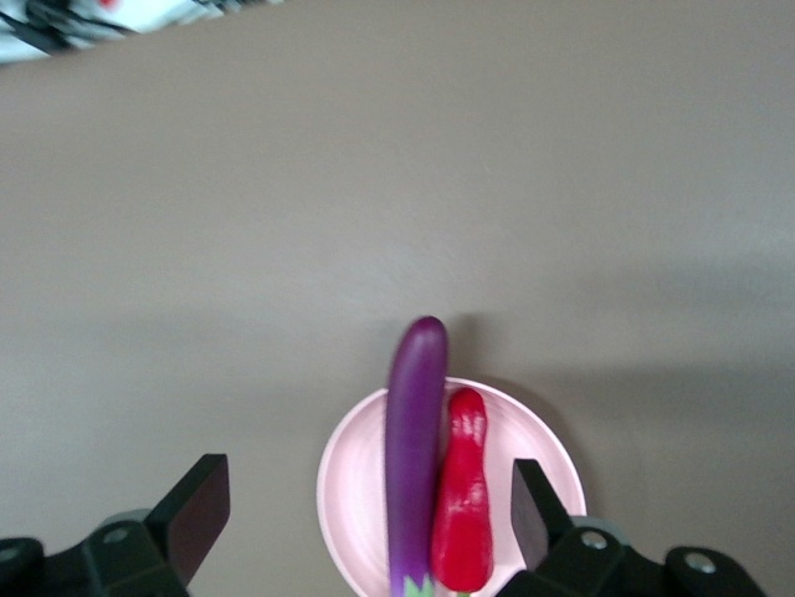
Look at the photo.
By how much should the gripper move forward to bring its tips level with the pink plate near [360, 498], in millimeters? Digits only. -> 212
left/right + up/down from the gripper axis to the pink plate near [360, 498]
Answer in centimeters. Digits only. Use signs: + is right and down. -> [-2.3, 11.2]
